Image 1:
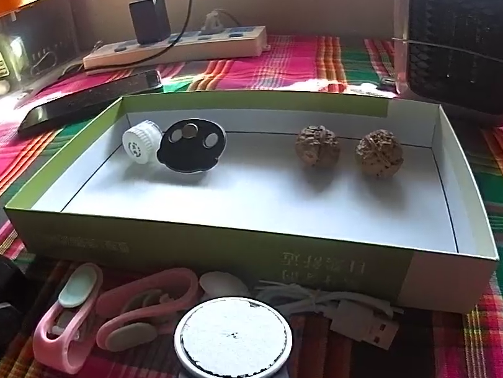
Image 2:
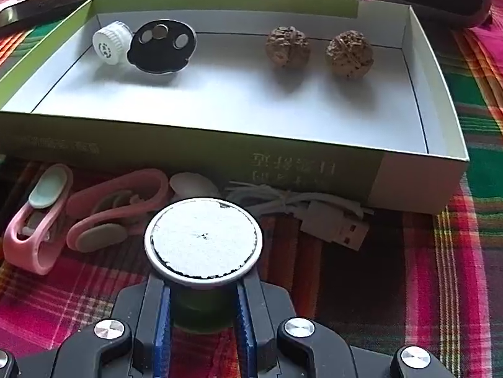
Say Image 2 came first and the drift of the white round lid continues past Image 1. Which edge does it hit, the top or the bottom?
The bottom.
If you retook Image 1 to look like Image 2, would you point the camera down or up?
Down.
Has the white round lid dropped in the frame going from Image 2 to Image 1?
Yes.
